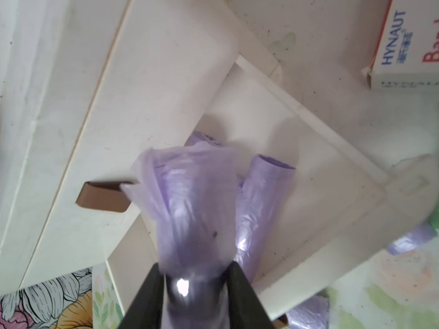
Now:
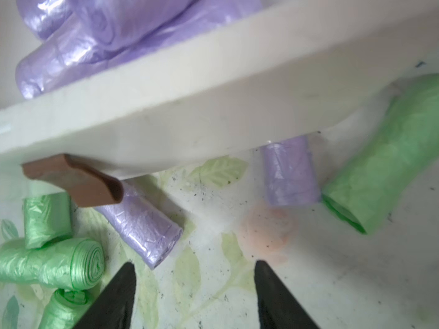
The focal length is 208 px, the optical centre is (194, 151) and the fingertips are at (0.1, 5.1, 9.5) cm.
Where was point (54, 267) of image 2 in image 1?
out of view
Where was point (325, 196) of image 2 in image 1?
out of view
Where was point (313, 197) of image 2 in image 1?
[428, 233]
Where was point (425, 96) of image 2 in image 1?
out of view
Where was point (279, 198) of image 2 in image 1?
[401, 245]
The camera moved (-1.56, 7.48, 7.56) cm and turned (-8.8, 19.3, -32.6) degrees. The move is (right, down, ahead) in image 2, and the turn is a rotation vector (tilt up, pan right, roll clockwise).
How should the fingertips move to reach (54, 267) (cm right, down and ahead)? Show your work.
Same point in image 1: out of view, so can't triangulate
Depth by eye: about 18.3 cm
Right of the camera: about -12.3 cm
Down from the camera: about 9.5 cm
From the fingertips = (right, down, depth) - fingertips = (-12.3, 9.5, 18.3) - (0.1, 5.1, 9.5) = (-12.4, 4.4, 8.8) cm
Between the fingers? no
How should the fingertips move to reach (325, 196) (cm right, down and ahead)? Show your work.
Same point in image 1: out of view, so can't triangulate
Depth by eye: about 14.7 cm
Right of the camera: about 9.3 cm
Down from the camera: about 3.0 cm
From the fingertips = (right, down, depth) - fingertips = (9.3, 3.0, 14.7) - (0.1, 5.1, 9.5) = (9.2, -2.1, 5.2) cm
Between the fingers? no
